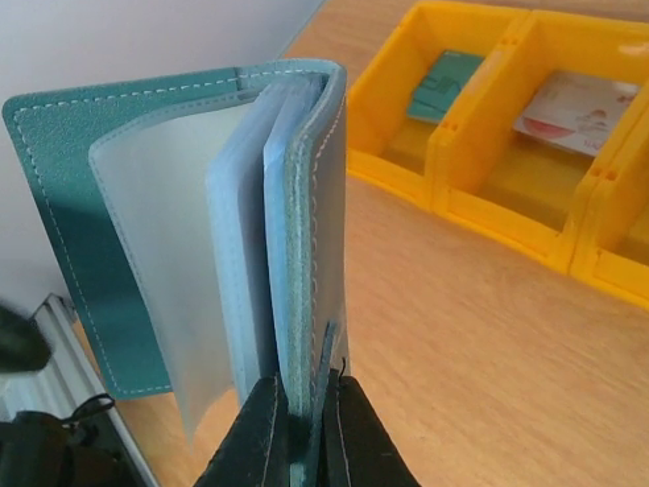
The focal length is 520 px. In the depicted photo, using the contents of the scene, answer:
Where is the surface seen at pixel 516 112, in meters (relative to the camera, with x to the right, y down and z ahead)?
(0.166, -0.113, 0.450)

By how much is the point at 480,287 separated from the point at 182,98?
34.1 cm

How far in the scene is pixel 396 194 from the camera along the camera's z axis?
0.470m

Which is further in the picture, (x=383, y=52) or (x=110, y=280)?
(x=383, y=52)

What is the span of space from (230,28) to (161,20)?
4.07 inches

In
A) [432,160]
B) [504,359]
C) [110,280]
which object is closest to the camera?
[110,280]

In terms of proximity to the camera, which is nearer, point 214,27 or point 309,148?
point 309,148

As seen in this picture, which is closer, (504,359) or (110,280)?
(110,280)

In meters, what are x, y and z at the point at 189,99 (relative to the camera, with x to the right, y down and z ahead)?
(-0.037, -0.039, 0.139)

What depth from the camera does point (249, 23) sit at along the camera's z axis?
28.88 inches

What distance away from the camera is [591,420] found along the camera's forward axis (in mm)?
352

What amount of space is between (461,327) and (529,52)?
233mm

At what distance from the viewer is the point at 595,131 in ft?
1.358

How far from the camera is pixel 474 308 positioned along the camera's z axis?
1.388 ft

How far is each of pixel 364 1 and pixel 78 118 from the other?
24.09 inches

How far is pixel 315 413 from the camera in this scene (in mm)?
90

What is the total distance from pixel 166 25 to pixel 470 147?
45.1 cm

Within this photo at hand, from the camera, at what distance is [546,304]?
397 millimetres

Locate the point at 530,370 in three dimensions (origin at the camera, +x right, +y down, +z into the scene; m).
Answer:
(0.149, 0.091, 0.383)

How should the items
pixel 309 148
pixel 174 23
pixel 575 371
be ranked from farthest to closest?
pixel 174 23 → pixel 575 371 → pixel 309 148

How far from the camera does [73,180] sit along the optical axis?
149 millimetres

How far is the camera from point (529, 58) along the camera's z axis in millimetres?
429

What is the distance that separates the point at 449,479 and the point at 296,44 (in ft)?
1.858
